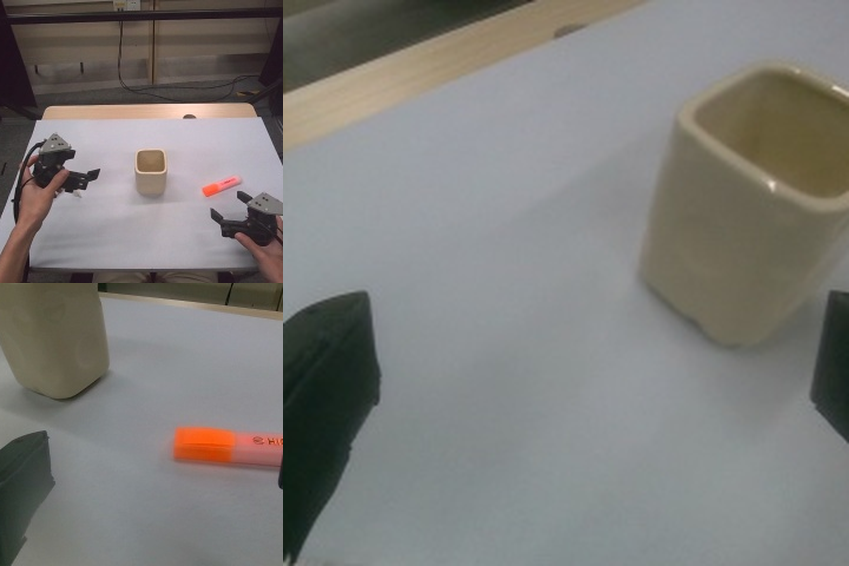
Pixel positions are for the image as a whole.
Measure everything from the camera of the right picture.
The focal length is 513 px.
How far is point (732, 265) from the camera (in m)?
0.219
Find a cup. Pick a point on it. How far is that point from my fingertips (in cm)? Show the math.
Where the fingertips would meet: pixel (589, 312), depth ≈ 11.2 cm
Cup: pixel (774, 199), depth ≈ 18.6 cm
Ahead = object depth - fingertip depth = 18.6 - 11.2 = 7.4 cm
Right of the fingertips ≈ 7.5 cm
Down from the fingertips ≈ -3.7 cm
Total distance = sqrt(ahead^2 + right^2 + down^2) = sqrt(7.4^2 + 7.5^2 + (-3.7)^2) = 11.2 cm
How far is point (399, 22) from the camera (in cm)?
175.5
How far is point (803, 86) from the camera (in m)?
0.231
